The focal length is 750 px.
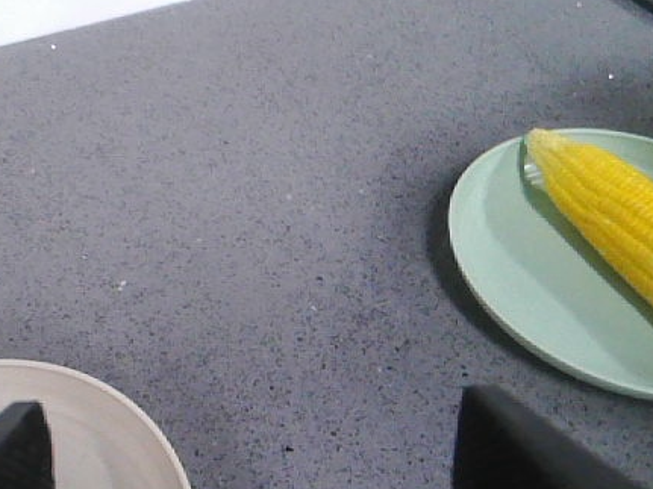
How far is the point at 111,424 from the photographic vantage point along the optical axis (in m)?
0.330

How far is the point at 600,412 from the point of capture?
37.5 centimetres

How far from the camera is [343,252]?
1.428 feet

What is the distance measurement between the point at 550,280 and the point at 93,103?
1.061ft

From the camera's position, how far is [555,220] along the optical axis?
1.500ft

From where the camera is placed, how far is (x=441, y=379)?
37.9cm

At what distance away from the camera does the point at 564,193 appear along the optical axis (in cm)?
44.0

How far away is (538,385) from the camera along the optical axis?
0.382m

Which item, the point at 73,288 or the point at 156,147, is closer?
the point at 73,288

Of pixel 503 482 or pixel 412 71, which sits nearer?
pixel 503 482

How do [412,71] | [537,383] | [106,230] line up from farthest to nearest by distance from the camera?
[412,71] > [106,230] > [537,383]

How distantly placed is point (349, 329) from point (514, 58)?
0.300 metres

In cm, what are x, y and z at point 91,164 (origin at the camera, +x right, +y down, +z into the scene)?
(-15.2, -5.2, 47.5)

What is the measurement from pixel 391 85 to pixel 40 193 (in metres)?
0.262

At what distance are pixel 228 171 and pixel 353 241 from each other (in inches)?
3.87

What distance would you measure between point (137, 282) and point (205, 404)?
90 millimetres

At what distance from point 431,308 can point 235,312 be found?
10.5cm

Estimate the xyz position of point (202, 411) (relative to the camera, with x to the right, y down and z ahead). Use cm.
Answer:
(-6.0, 8.1, 35.6)

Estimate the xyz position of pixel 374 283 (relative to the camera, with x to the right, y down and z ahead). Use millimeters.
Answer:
(27, 22, 419)

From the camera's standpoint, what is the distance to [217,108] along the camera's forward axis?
20.61 inches

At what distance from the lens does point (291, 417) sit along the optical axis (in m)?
0.358

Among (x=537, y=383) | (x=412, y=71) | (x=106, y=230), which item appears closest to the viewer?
(x=537, y=383)

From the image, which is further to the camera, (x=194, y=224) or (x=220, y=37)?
(x=220, y=37)
